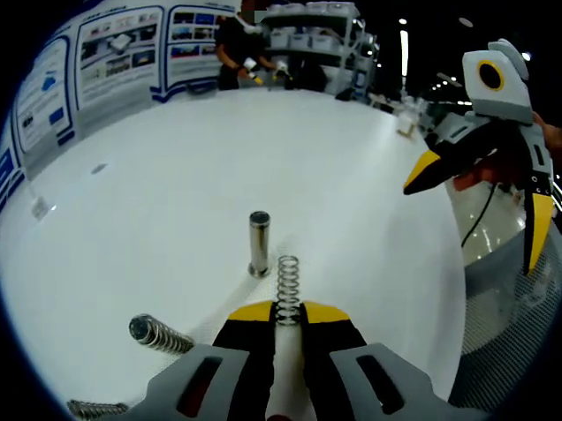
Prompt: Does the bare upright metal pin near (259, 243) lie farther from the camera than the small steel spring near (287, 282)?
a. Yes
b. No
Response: b

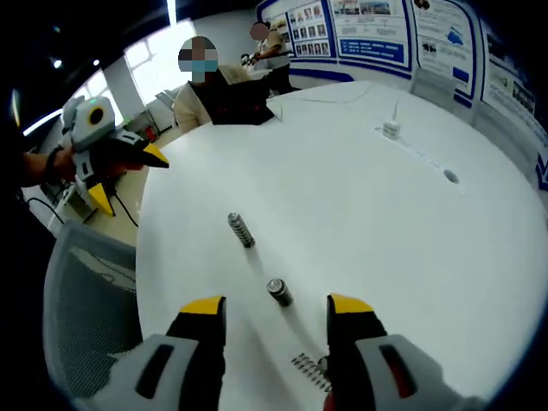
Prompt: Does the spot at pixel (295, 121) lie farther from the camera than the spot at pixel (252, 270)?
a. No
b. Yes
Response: b

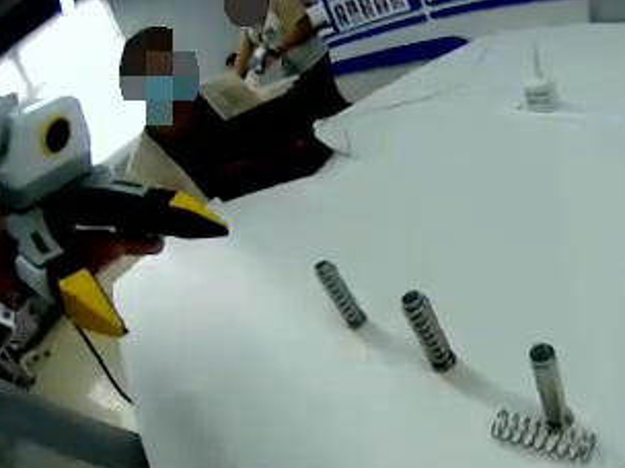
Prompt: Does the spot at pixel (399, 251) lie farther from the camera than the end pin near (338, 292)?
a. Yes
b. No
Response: a

